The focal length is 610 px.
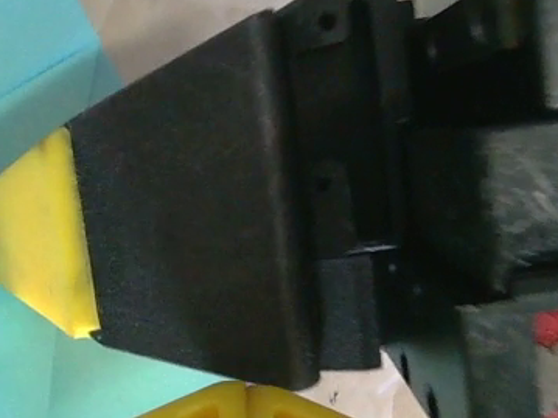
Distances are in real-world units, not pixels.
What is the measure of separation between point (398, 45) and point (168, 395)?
0.106 metres

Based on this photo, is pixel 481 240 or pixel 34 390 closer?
pixel 481 240

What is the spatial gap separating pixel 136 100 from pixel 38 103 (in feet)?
0.164

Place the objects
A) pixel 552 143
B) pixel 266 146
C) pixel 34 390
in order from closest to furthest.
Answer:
pixel 552 143
pixel 266 146
pixel 34 390

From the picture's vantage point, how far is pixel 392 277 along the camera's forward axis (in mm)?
102

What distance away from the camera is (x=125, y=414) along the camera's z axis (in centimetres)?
14.6

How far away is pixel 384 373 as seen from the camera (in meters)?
0.237

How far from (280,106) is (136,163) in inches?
0.93

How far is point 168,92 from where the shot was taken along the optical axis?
0.298 feet

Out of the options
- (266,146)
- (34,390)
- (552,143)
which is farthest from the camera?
(34,390)

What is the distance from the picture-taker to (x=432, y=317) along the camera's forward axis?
8.5 cm

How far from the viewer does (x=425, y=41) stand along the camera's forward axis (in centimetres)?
10.1

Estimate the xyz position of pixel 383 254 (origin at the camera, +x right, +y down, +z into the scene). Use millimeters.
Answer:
(17, 7, 104)

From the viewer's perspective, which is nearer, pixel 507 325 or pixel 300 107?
pixel 507 325

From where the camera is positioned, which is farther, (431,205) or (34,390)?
(34,390)

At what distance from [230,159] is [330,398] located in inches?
5.52

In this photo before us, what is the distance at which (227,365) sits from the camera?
95 millimetres

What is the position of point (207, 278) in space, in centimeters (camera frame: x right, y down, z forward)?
(-1.1, 1.1, 9.4)

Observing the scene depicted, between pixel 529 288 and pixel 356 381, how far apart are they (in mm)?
158

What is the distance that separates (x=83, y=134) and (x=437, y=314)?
0.189ft

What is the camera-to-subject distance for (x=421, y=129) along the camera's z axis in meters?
0.089

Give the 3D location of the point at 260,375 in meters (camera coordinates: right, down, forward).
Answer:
(-0.003, 0.026, 0.095)

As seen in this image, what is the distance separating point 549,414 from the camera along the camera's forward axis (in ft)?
0.256
